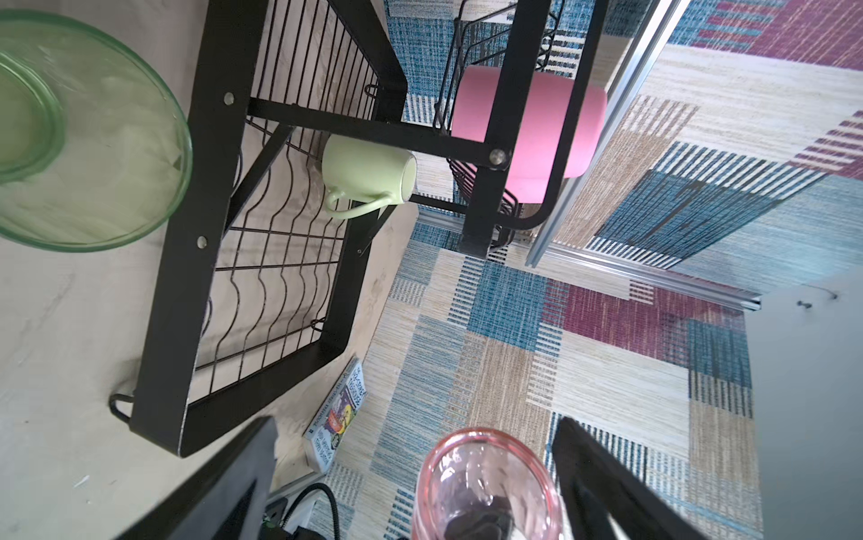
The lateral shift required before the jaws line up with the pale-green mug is 0.057 m to the left.
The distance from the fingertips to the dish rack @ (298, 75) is 0.353 m.
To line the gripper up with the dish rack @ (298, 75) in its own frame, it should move 0.127 m to the left and 0.109 m up.
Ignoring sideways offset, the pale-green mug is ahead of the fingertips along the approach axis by 0.308 m.
